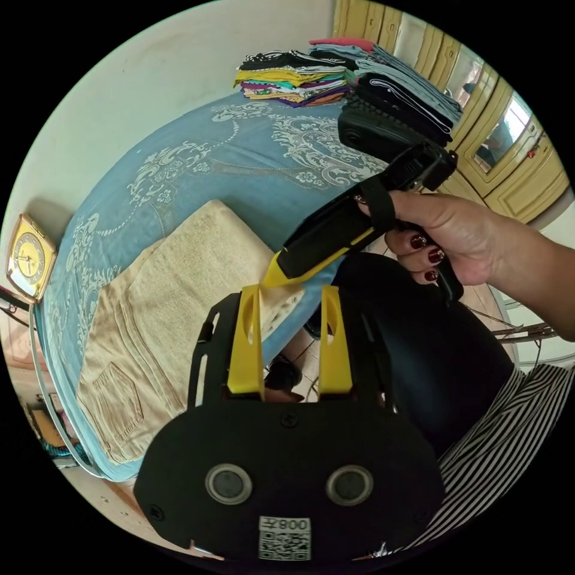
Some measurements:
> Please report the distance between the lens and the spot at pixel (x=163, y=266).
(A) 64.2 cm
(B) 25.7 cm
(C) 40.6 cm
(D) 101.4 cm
C
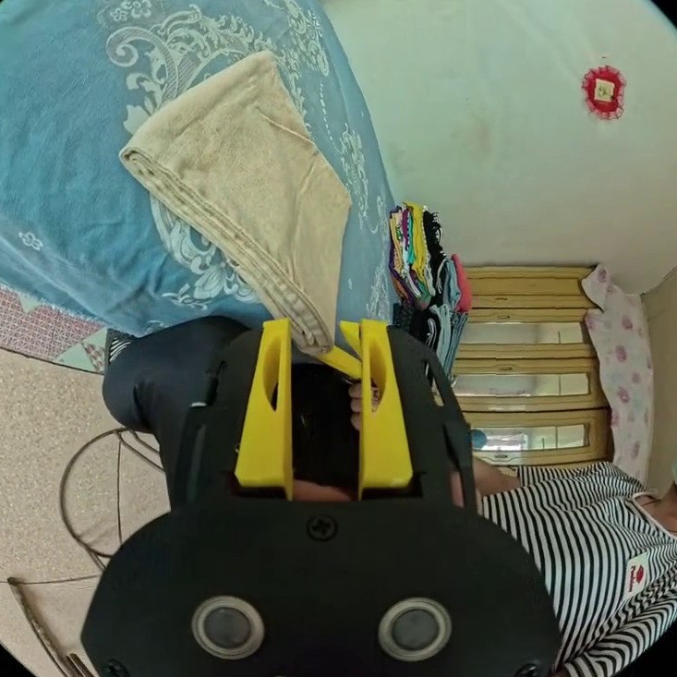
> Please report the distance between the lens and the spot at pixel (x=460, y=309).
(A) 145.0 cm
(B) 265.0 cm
B
